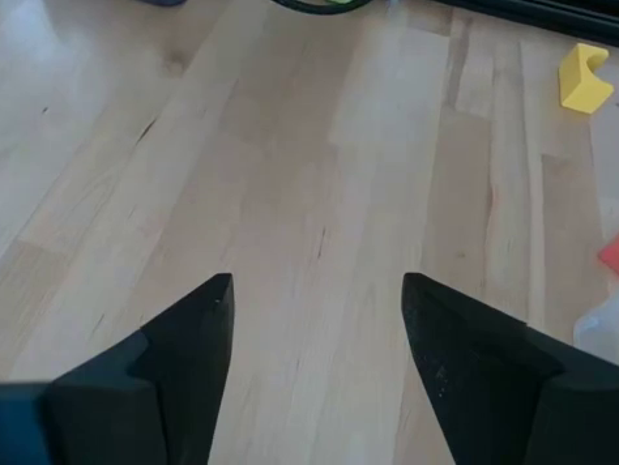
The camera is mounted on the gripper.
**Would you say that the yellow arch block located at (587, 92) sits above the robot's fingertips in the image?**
yes

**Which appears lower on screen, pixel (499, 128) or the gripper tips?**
the gripper tips

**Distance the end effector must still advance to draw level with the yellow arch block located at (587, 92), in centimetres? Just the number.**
32.5

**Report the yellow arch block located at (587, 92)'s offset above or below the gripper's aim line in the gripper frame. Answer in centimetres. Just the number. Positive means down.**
-3.9

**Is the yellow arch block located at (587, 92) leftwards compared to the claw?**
no

